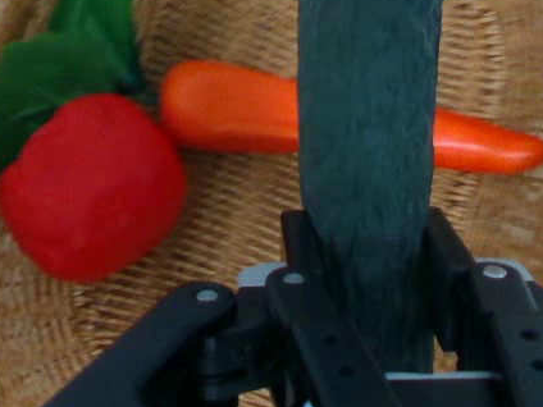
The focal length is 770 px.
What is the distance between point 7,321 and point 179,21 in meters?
0.160

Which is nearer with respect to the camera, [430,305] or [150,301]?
[430,305]

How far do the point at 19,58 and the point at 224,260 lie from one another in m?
0.127

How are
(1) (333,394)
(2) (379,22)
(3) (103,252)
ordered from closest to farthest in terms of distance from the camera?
(1) (333,394) → (2) (379,22) → (3) (103,252)

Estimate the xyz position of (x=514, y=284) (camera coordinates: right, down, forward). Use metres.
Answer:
(0.044, 0.015, 0.146)

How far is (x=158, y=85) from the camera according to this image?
36.4 centimetres

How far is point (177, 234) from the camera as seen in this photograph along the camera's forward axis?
35.8cm

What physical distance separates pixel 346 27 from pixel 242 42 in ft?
0.671

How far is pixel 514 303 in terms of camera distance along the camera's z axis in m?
0.137

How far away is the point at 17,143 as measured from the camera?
0.321 m

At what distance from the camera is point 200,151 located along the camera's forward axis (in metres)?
0.363

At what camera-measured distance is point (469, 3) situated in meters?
0.365

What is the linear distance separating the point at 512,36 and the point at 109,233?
20.3 cm

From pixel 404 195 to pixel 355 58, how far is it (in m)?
0.033

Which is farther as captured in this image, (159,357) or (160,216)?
(160,216)

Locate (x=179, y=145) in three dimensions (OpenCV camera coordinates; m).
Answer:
(-0.041, -0.026, 0.346)

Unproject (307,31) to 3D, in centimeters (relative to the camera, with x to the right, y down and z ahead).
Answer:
(0.8, -3.9, 17.6)

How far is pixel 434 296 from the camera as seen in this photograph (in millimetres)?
172

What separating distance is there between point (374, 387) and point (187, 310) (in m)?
0.044

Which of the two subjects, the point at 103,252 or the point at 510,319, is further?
the point at 103,252

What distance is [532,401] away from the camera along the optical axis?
10.6 cm

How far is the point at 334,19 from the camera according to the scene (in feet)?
0.556

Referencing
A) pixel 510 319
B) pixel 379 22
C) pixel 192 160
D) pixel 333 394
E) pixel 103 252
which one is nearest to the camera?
pixel 333 394
